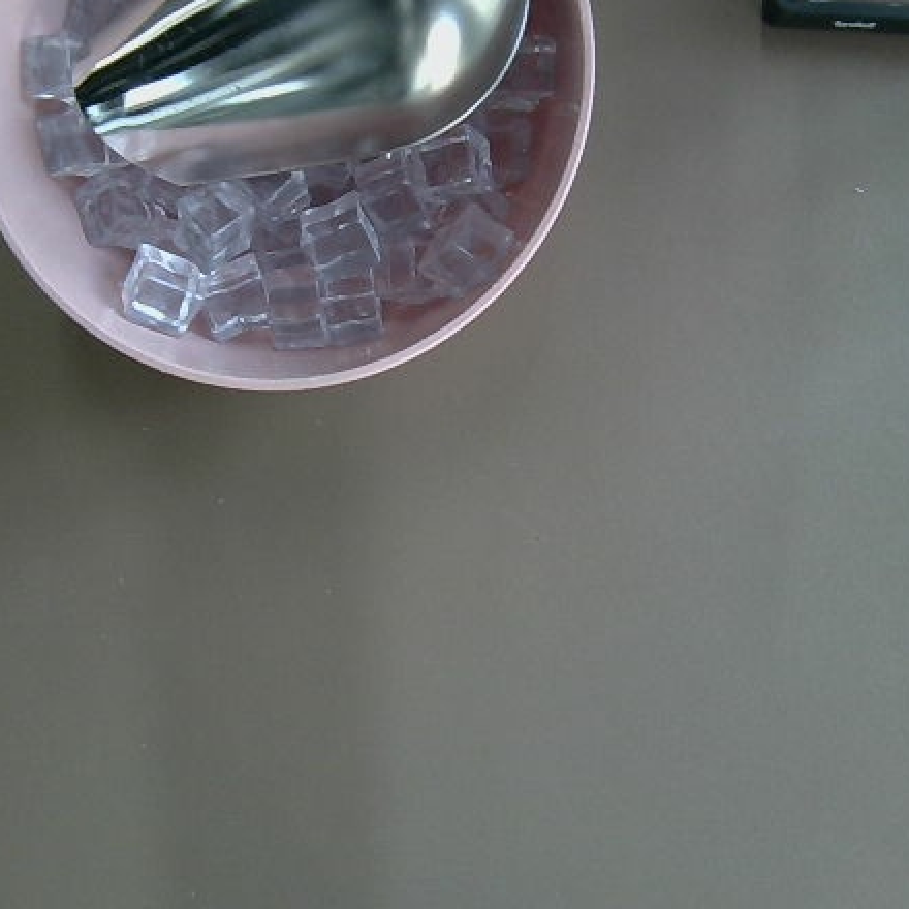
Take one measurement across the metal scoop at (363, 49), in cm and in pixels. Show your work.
Physical size ≈ 14.5 cm
Edge pixels: (89, 49), (513, 49)
Apparent size = 513 - 89 = 424 px
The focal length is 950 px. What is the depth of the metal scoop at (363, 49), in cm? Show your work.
Distance = focal length * physical size / apparent size = 950 * 14.5 / 424 = 32.5 cm
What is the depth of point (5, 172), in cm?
32.0
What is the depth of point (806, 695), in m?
0.39
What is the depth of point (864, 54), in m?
0.39
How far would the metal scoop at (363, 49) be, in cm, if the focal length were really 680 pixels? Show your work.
Distance = focal length * physical size / apparent size = 680 * 14.5 / 424 = 23.3 cm
